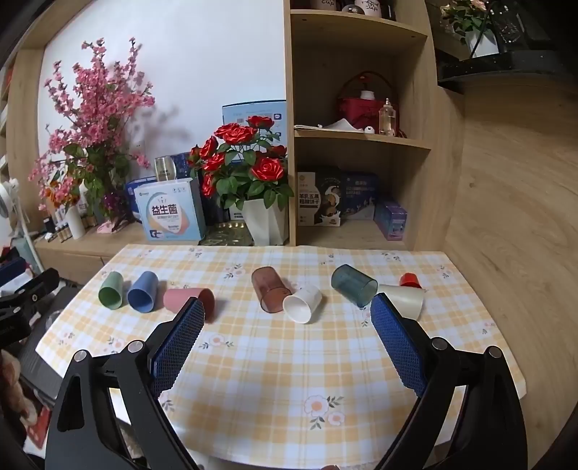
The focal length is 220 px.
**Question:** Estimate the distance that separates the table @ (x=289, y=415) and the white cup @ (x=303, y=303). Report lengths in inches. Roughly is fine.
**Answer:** 9

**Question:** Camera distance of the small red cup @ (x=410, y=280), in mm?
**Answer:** 458

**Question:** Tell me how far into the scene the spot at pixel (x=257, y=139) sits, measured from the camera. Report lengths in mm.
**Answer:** 545

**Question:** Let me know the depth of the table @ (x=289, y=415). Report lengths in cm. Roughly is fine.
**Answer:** 26

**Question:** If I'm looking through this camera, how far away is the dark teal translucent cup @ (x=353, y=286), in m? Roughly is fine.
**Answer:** 0.46

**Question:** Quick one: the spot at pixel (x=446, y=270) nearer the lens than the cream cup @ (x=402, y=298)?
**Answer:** no

